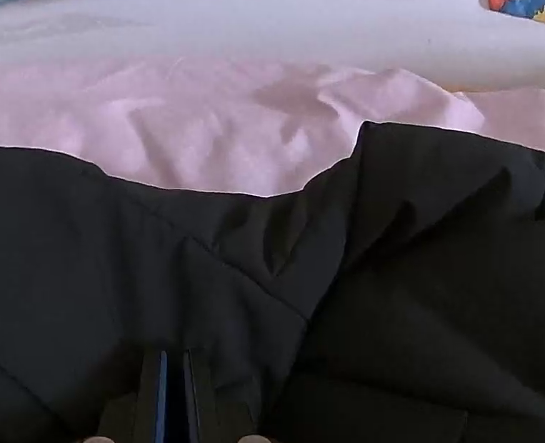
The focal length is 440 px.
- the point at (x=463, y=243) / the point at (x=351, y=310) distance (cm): 4
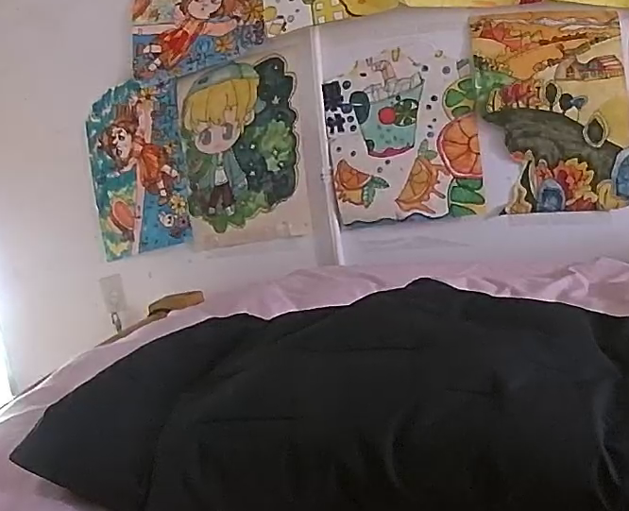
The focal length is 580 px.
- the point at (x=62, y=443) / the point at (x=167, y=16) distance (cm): 96
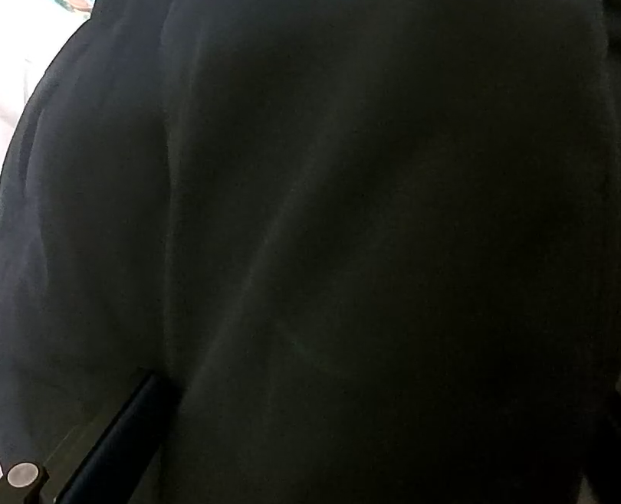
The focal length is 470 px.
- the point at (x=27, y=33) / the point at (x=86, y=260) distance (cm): 134
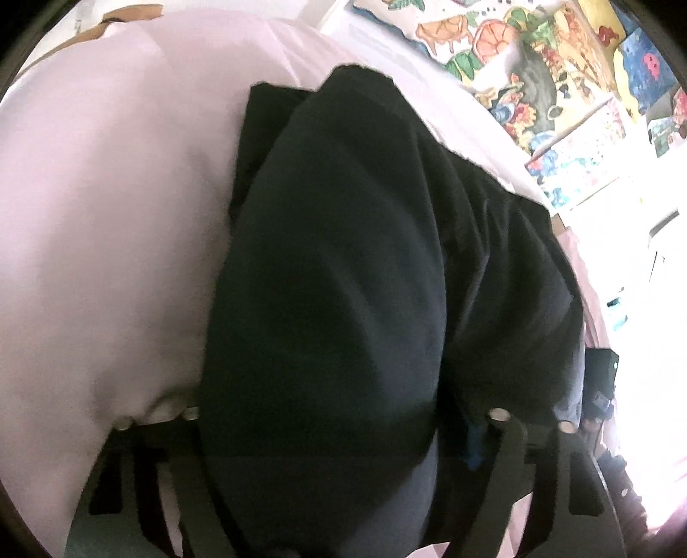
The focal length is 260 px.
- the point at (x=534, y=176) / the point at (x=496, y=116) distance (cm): 25
